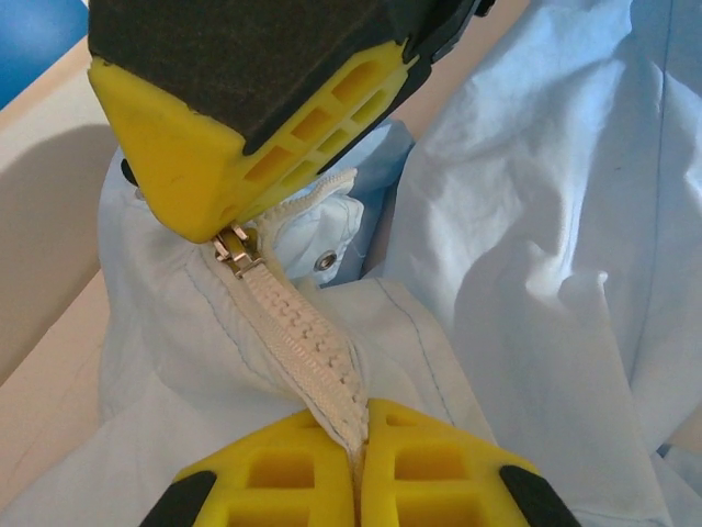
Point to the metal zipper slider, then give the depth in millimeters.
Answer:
(238, 253), 98 millimeters

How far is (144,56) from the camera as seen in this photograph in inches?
2.92

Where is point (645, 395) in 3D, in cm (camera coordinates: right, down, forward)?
(13.4, 6.1, 19.5)

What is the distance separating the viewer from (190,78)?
0.237 feet

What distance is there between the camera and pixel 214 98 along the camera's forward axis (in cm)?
7.1

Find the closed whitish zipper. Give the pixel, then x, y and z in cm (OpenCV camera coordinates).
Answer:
(297, 331), at (-1.0, 1.3, 8.4)

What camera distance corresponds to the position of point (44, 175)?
0.320 m

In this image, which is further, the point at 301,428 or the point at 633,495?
the point at 633,495

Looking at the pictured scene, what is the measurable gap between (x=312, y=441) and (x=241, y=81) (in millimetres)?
61

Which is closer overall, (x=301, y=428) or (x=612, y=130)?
(x=301, y=428)

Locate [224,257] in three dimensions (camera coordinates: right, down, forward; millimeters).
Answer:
(-29, -1, 99)

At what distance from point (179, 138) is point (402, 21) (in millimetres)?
43

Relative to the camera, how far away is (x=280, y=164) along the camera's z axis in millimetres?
85

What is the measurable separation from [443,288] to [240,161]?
159mm

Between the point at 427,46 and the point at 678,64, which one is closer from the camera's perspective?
the point at 427,46

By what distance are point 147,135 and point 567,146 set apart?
0.816 ft

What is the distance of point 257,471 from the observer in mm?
70

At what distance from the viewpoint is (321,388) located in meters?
0.077

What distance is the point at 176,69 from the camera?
0.239 ft
